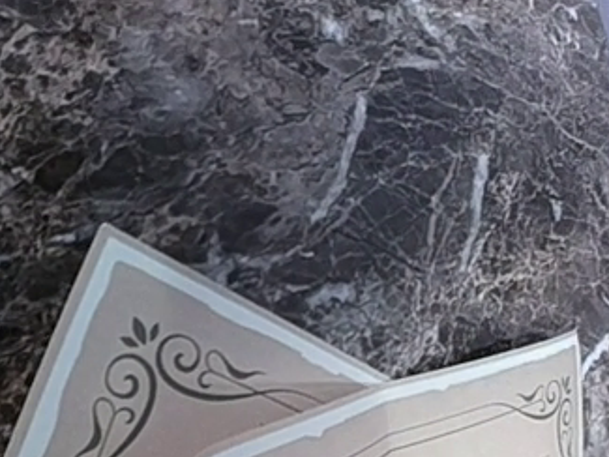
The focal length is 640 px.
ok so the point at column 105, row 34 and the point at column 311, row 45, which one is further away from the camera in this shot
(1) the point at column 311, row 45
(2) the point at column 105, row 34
(1) the point at column 311, row 45

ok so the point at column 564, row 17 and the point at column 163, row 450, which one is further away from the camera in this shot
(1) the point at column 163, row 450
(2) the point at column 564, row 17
(2) the point at column 564, row 17

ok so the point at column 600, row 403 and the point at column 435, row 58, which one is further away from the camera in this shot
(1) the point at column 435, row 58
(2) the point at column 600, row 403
(2) the point at column 600, row 403

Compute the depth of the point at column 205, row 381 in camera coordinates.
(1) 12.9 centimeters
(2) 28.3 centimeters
(1) 12.9 centimeters

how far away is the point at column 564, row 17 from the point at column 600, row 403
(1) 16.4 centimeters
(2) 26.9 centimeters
(1) 16.4 centimeters

